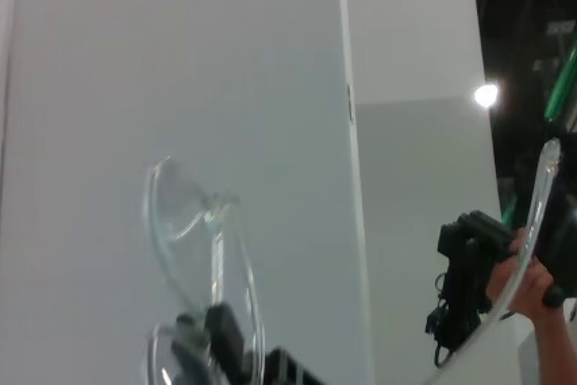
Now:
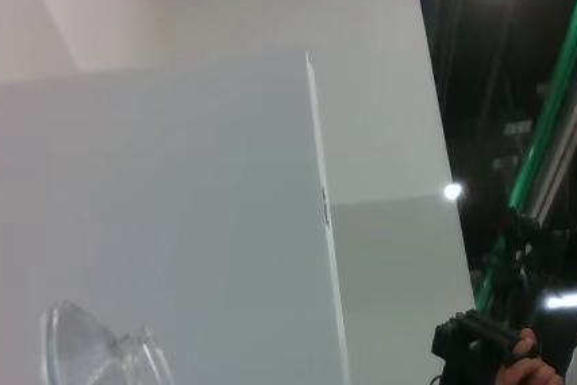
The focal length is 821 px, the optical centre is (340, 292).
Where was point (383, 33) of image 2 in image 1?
out of view
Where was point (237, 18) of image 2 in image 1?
out of view
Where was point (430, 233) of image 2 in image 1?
[459, 135]
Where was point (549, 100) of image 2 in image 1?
out of view
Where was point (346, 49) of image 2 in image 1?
out of view
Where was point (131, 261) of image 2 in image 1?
[160, 152]
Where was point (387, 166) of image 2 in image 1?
[419, 65]
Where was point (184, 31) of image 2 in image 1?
out of view
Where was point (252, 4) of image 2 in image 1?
out of view
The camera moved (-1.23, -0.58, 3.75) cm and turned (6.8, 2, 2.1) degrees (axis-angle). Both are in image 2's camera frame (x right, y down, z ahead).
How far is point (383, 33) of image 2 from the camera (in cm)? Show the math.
Same point in image 1: out of view, so can't triangulate
Depth by eye ~ 245.0 cm
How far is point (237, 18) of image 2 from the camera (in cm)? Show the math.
Same point in image 1: out of view, so can't triangulate
Depth by eye ~ 246.1 cm
